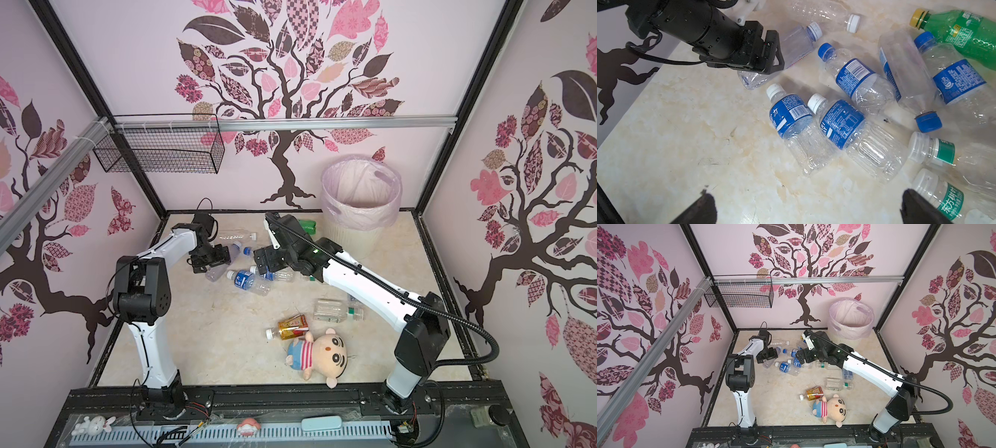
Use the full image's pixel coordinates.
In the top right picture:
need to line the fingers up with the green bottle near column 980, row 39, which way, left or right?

right

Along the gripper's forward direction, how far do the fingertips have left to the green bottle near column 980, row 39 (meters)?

0.225

